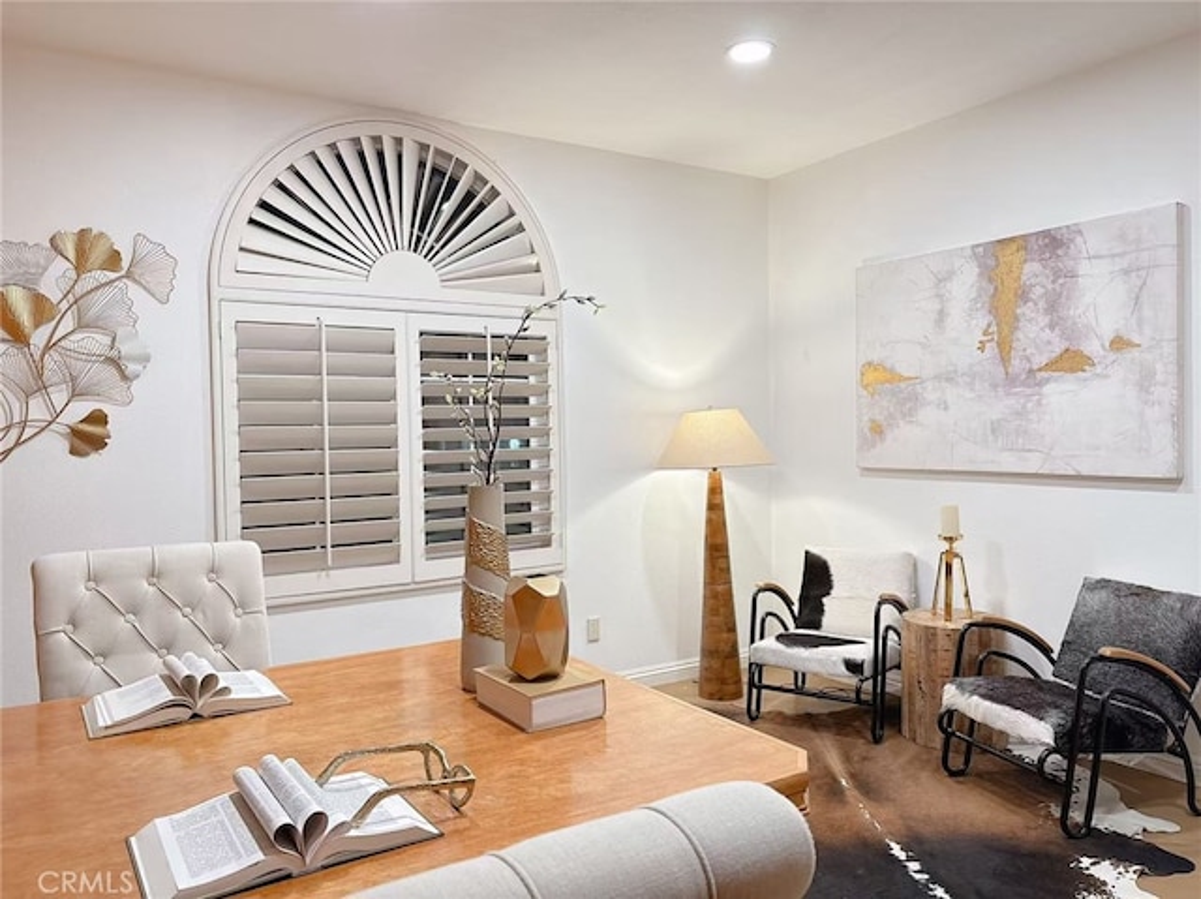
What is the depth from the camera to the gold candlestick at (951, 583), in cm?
358.2
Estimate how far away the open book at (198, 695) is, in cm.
166.5
